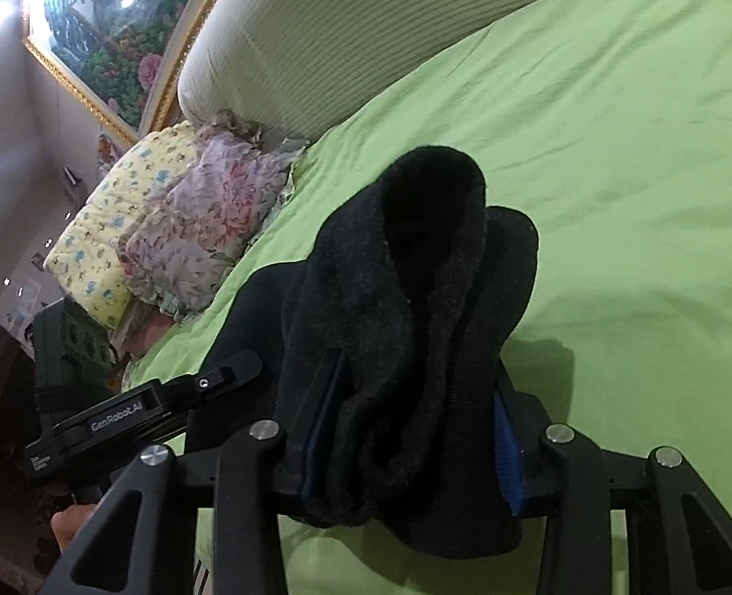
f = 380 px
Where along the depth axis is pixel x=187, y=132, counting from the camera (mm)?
818 mm
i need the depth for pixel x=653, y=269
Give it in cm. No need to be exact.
14 cm
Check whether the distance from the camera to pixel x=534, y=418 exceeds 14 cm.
No
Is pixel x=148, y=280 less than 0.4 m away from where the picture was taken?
No
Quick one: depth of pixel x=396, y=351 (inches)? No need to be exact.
4 in
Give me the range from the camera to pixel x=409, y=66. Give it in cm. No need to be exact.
48 cm
